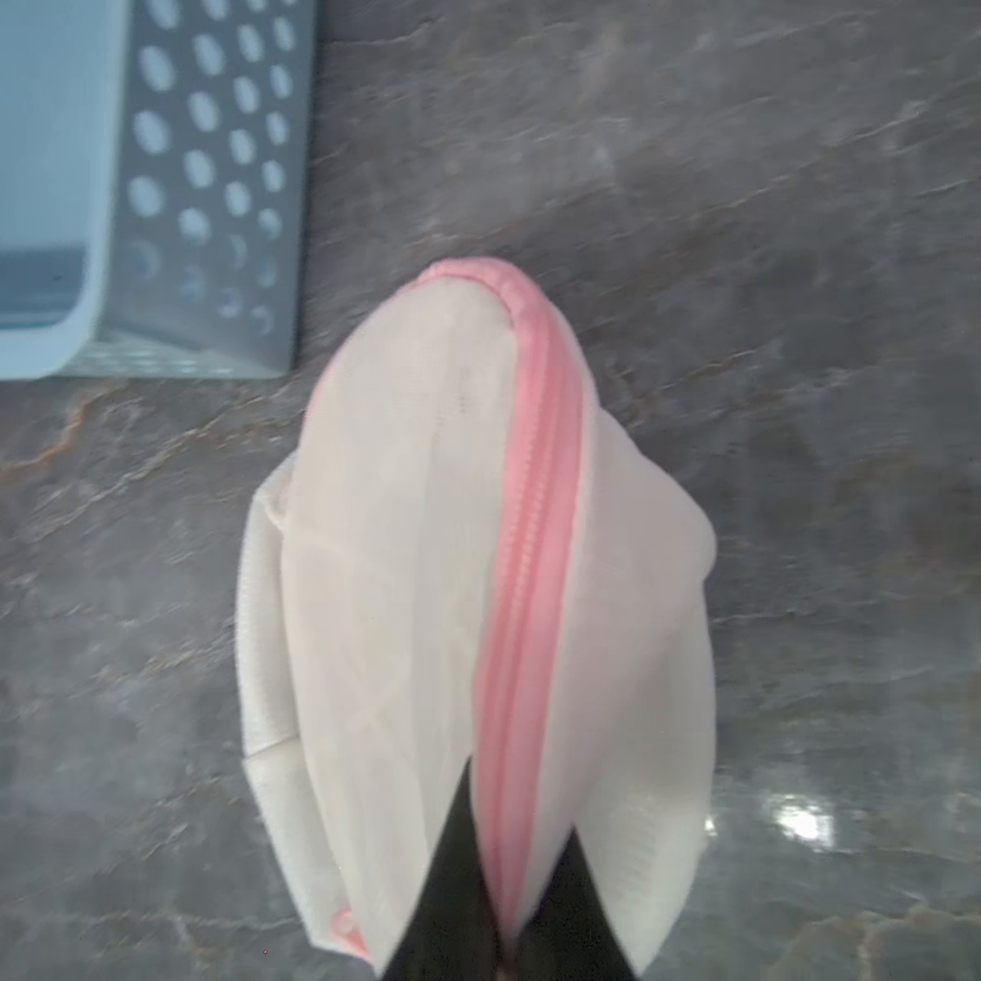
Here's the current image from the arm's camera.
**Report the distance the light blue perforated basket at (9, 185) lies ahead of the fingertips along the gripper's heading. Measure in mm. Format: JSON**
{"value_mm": 201}

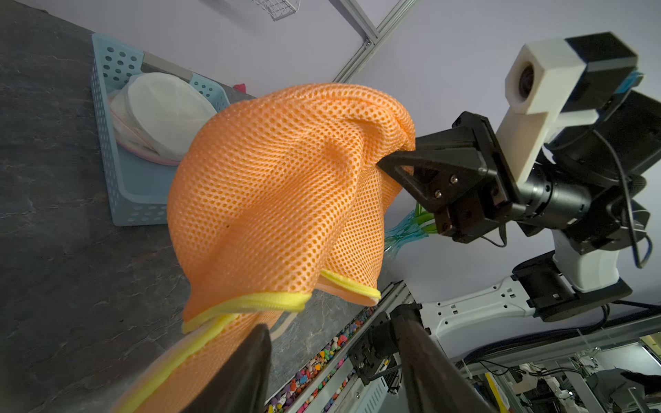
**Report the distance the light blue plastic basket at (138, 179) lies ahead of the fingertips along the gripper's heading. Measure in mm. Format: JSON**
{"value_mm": 283}

